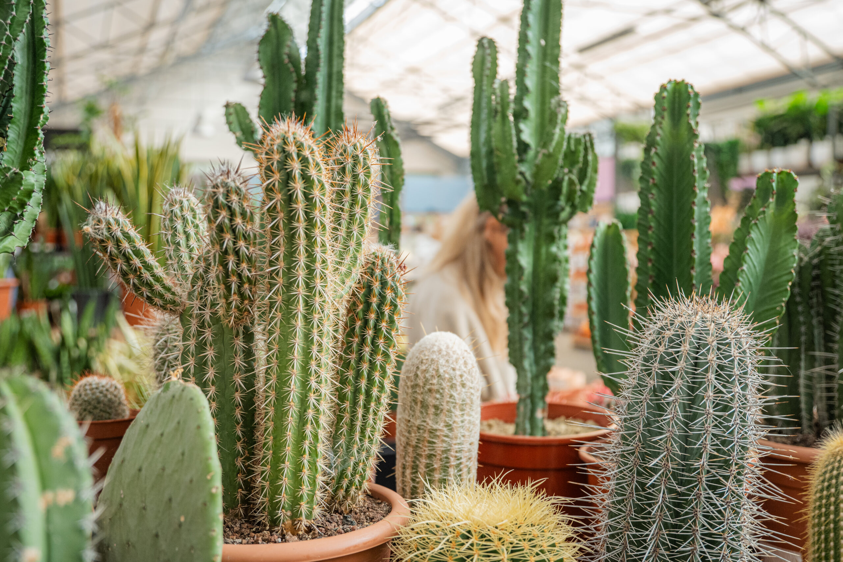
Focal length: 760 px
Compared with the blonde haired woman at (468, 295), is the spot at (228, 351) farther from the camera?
No
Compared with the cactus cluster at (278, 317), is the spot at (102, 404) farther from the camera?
Yes
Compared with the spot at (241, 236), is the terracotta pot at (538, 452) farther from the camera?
Yes
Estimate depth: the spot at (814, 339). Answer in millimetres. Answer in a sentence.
The depth of the spot at (814, 339) is 1216 mm.
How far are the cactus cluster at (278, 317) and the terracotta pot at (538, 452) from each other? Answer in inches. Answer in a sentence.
Going straight from the cactus cluster at (278, 317) to the terracotta pot at (538, 452) covers 20.2 in.
